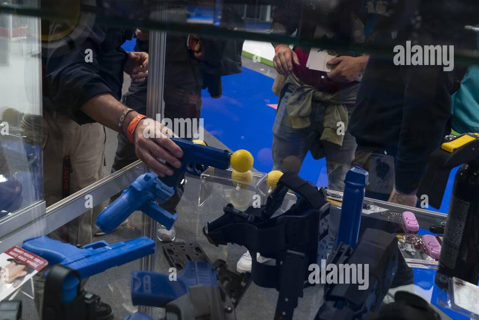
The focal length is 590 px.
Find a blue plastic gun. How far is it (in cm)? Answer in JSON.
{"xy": [89, 255], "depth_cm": 89.2}
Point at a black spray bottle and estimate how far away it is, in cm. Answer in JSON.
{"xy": [464, 202], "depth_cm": 100.6}
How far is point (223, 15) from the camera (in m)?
0.66
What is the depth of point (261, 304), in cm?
92.0
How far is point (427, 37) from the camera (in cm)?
63.4
